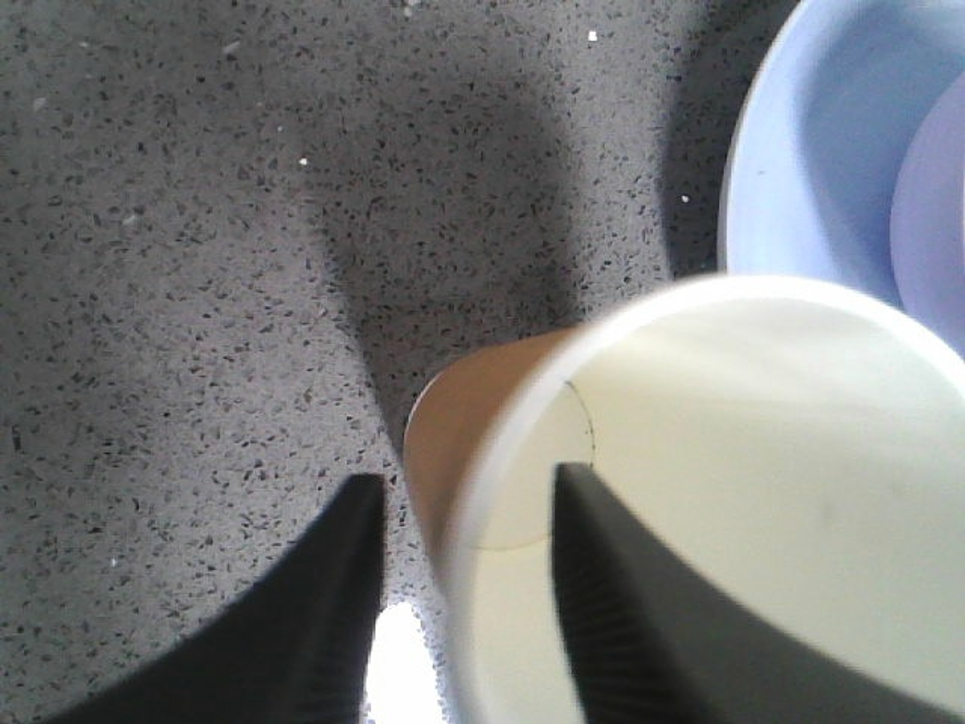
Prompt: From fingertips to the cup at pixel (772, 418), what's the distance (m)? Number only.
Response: 0.062

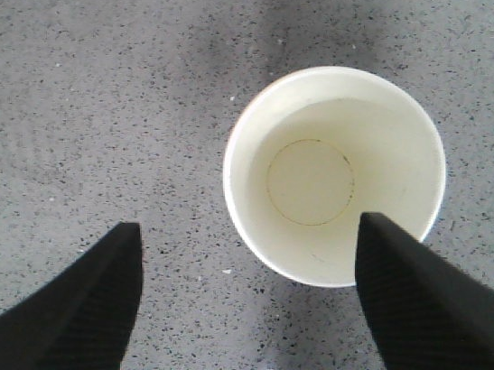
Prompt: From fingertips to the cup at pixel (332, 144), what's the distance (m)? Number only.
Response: 0.197

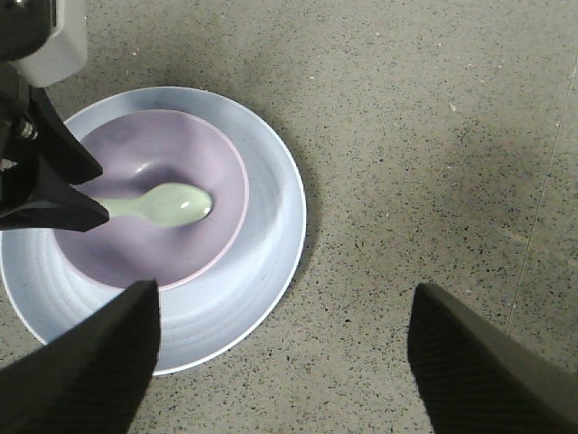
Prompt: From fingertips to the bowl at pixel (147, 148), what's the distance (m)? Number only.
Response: 0.258

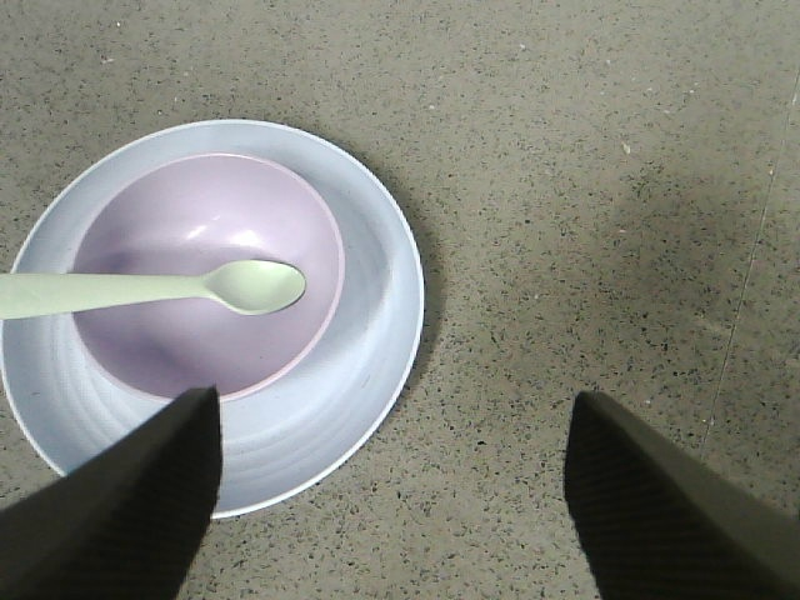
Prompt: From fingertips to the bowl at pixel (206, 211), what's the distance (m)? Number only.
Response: 0.261

